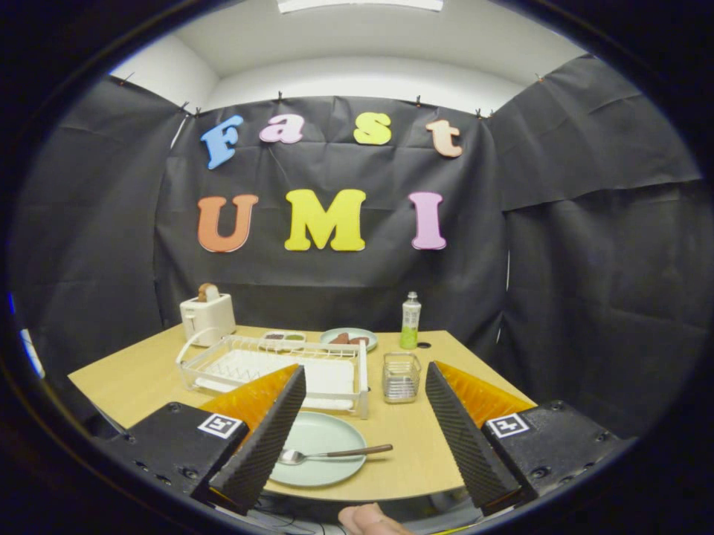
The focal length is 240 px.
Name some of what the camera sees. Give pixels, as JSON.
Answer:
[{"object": "matt wood-grain table", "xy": [422, 453]}]

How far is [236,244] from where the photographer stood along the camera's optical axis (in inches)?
38.41

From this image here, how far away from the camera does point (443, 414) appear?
9.5cm

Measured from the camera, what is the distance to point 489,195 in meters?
1.05

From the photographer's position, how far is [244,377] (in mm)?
465

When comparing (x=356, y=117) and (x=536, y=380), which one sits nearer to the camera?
(x=536, y=380)

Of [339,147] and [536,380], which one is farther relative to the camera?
[339,147]

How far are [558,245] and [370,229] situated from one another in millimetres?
822

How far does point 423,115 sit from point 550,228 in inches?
38.86

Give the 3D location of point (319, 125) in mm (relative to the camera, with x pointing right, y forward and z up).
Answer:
(-205, 1023, 850)

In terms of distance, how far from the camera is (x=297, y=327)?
1.01 m

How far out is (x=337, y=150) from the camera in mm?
1038

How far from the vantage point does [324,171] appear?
1.03m

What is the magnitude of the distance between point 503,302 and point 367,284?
2.288 ft

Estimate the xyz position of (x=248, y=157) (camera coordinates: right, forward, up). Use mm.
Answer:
(-545, 975, 627)

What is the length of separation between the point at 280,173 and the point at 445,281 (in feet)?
3.17

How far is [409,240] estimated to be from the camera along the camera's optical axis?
1.05 meters

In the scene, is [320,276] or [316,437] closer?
[316,437]
